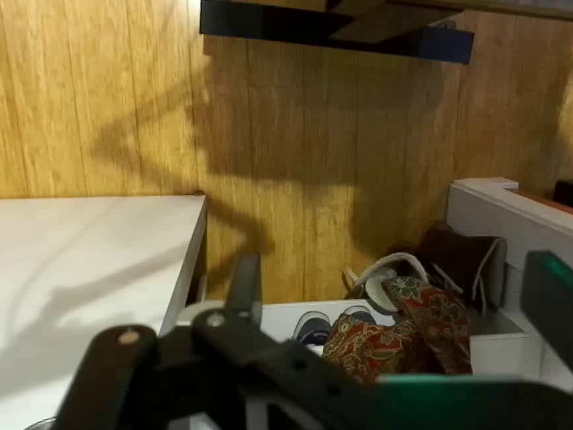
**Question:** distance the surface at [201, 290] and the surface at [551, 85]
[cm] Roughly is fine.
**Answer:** 107cm

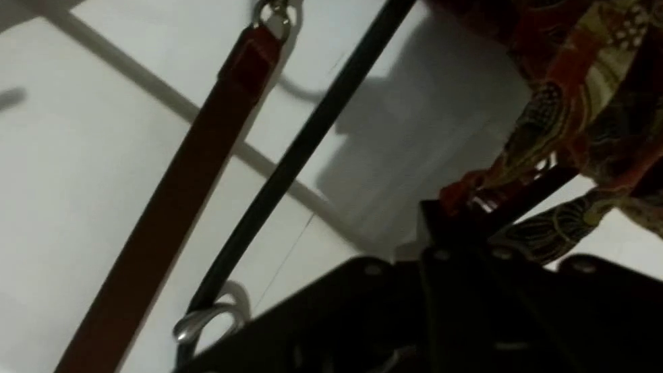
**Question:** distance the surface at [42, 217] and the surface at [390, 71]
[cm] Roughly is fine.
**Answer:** 20cm

